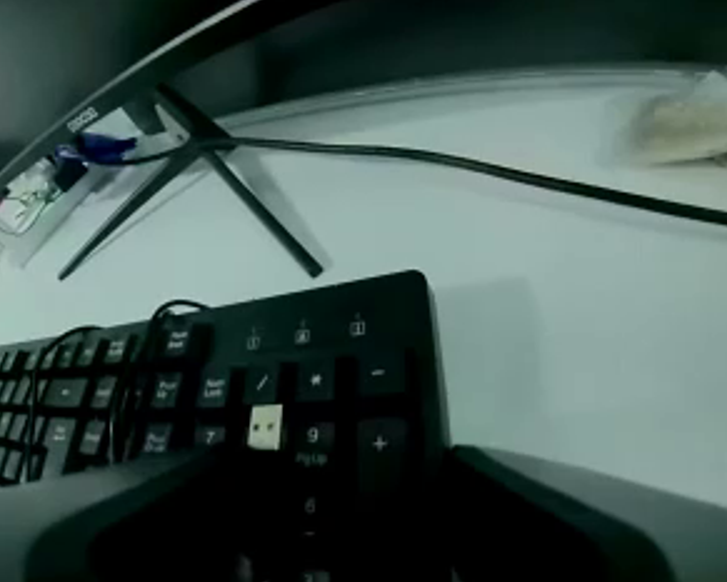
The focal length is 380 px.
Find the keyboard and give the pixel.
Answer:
[236, 378]

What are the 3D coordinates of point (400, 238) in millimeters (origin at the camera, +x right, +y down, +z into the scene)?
(19, -26, 190)

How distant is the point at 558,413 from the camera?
0.397 ft

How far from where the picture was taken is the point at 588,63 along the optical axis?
7.68 inches

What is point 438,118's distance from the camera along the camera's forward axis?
0.23m

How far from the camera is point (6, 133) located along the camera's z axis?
0.25 metres

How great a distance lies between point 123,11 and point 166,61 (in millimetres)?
36

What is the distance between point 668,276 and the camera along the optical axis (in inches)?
5.03

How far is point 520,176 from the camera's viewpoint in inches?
6.88

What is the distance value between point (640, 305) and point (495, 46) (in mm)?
184

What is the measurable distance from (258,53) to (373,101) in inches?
4.36

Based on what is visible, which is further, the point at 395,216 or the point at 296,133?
the point at 296,133

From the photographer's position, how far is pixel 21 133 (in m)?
0.24

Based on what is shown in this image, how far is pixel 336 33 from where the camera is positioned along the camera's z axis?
24.1cm

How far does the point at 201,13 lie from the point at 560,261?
0.20 metres

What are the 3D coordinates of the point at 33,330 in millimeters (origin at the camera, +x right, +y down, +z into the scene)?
(-328, 47, 302)

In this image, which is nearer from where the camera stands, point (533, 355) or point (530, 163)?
point (533, 355)

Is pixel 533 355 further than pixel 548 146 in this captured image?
No
